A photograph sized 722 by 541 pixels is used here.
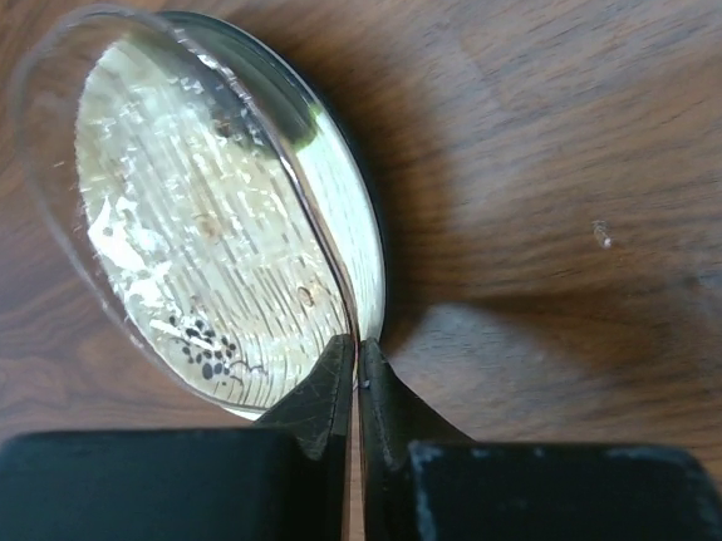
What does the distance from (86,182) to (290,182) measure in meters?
0.114

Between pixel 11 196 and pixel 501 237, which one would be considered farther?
pixel 11 196

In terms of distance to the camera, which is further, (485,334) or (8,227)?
(8,227)

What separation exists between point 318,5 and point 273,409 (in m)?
0.124

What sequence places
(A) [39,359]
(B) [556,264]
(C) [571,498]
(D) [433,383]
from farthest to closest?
(A) [39,359]
(D) [433,383]
(B) [556,264]
(C) [571,498]

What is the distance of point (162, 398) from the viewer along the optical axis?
0.934ft

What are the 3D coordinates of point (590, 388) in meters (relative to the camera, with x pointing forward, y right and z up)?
(0.145, 0.068, -0.035)

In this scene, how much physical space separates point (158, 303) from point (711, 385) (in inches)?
7.78

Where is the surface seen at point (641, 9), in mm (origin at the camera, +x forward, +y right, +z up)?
(111, 63, 58)

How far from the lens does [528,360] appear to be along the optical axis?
15.3cm

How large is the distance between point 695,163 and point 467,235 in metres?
0.060

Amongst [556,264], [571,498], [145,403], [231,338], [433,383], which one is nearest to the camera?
[571,498]

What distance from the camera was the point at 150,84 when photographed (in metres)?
0.163

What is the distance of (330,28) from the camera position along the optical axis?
0.153 meters

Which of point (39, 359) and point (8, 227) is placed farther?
point (39, 359)

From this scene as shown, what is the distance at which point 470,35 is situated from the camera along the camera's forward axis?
0.132 metres

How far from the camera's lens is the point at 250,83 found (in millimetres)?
136

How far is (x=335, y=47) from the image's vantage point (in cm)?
15.4

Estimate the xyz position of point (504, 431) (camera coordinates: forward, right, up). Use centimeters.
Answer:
(16.6, 4.9, -5.5)

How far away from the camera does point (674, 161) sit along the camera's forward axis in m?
0.117

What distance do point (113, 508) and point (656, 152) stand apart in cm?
13.1

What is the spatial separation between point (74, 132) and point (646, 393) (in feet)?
0.713

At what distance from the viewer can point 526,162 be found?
0.135m
